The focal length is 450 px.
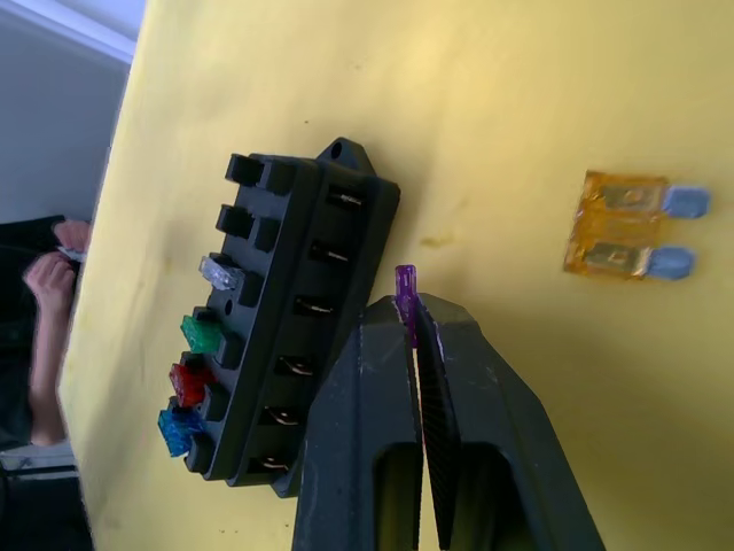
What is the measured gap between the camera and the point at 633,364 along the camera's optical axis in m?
0.073

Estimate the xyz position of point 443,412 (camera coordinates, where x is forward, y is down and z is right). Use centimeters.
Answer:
(6.5, 2.0, 1.1)

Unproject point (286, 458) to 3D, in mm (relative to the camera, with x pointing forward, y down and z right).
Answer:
(128, 52, -23)

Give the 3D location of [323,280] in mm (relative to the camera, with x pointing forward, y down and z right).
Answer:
(120, 1, -11)

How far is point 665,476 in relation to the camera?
6.7cm

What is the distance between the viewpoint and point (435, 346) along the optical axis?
75 mm

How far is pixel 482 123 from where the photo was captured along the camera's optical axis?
0.105 metres

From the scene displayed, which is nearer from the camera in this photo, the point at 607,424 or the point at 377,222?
the point at 607,424

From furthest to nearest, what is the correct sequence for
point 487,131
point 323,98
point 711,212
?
point 323,98 → point 487,131 → point 711,212

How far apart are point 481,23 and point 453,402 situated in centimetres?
9.4

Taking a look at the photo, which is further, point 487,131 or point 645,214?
point 487,131

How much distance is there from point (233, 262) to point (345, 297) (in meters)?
0.037

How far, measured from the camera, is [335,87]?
0.514 ft

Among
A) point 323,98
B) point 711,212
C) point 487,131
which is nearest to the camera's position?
point 711,212

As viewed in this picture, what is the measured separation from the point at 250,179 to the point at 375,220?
0.126 feet

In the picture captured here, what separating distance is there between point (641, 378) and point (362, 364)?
45 mm

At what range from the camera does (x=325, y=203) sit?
0.115m

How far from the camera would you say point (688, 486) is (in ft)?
0.214

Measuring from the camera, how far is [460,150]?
10.9 centimetres

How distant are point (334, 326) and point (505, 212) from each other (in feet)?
0.177

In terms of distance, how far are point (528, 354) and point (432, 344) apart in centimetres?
2.2

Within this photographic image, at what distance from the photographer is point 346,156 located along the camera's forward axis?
13.1cm

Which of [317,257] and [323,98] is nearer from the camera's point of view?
[317,257]
